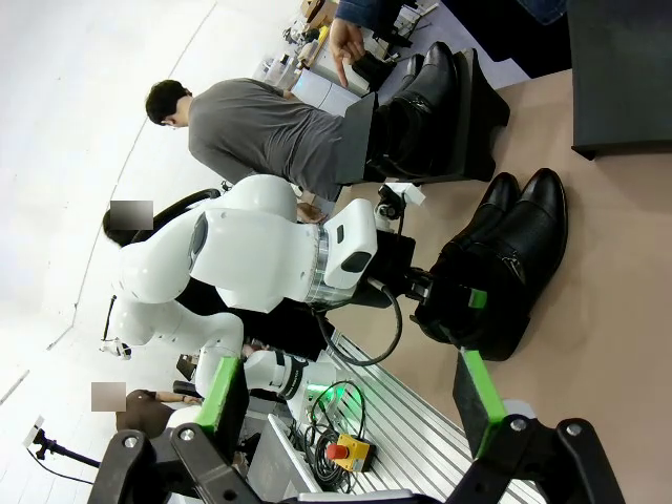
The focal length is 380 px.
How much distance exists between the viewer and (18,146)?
282.1 centimetres

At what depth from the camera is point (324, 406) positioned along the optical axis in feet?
3.423

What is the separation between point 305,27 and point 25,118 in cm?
310.2

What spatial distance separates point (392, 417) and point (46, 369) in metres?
3.438

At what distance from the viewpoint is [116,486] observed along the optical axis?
0.228 ft

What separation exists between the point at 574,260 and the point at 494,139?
0.319 metres

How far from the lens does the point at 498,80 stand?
6.505 ft

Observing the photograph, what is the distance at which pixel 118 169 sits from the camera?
3.312 meters

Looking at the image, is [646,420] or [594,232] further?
[594,232]

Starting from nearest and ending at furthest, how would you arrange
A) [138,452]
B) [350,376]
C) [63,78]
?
[138,452], [350,376], [63,78]

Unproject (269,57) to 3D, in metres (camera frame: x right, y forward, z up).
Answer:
(-0.705, 3.552, 2.115)

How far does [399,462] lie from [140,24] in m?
4.194

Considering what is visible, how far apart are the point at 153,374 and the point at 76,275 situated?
1350 mm

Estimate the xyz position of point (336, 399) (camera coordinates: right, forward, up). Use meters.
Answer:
(-0.001, 1.027, -0.396)

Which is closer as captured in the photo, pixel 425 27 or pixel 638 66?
pixel 638 66

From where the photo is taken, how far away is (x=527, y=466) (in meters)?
0.085

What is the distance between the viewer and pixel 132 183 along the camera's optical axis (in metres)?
3.413

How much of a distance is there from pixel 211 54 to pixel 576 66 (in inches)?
150.56

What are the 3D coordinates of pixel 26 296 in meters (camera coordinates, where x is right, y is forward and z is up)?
(-3.429, 3.194, -0.411)

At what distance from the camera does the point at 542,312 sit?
16.81 inches

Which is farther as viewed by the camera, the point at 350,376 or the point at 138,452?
the point at 350,376

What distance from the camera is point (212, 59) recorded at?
335.4 cm

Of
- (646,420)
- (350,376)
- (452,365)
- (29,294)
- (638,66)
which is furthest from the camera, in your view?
(29,294)
